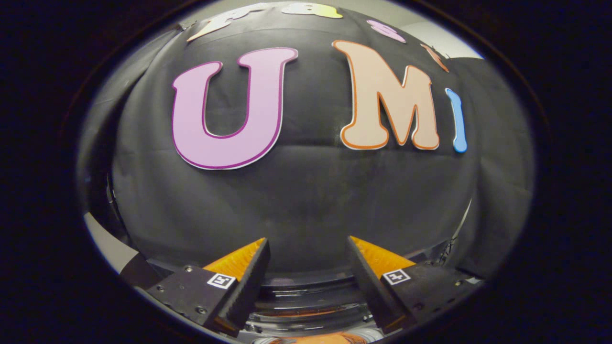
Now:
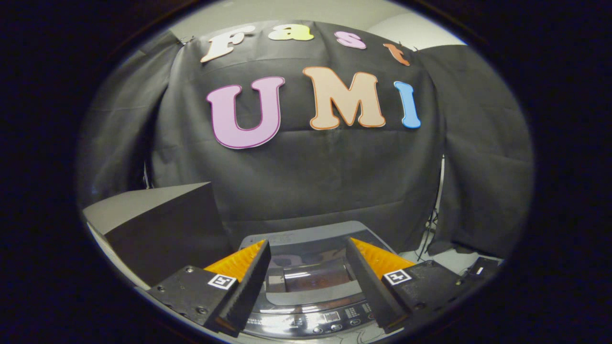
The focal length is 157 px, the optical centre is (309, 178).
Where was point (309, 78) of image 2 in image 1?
[342, 55]
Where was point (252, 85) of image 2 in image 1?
[240, 60]
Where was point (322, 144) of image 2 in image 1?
[356, 174]
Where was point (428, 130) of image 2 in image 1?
[471, 156]
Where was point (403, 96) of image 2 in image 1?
[454, 108]
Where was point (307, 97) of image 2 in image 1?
[336, 86]
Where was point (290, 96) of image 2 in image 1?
[305, 80]
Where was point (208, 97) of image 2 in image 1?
[175, 82]
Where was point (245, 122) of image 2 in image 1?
[219, 122]
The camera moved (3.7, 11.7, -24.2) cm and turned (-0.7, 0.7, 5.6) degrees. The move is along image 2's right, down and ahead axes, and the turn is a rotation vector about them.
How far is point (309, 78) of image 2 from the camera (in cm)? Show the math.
Match in image 1: (342, 55)
Lens distortion: too large to triangulate
Depth ≈ 48.2 cm
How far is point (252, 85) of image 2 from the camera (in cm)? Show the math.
Match in image 1: (240, 60)
Lens distortion: too large to triangulate
Depth ≈ 45.3 cm
